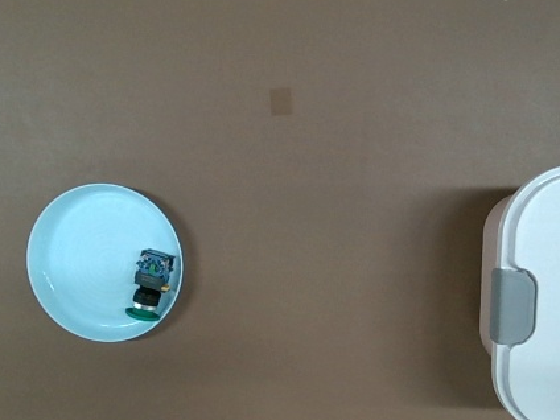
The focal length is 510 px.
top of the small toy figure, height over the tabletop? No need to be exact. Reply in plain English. Its top is 3 centimeters up.
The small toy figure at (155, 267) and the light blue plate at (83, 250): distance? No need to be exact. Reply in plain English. Around 10 centimeters, point to point.
